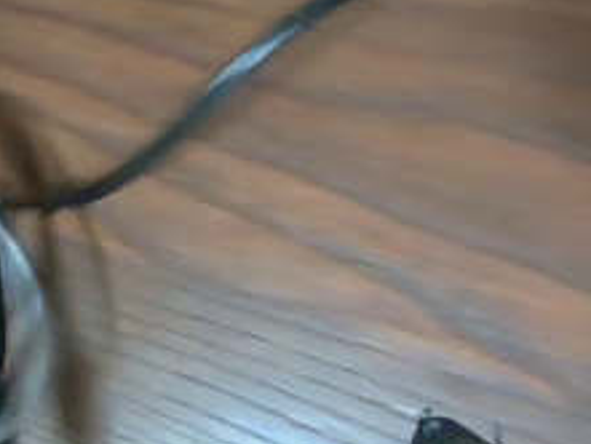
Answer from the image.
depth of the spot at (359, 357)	8.5 inches
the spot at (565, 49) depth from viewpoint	8.1 inches
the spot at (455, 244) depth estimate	8.3 inches
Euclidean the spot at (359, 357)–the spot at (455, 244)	1.3 inches
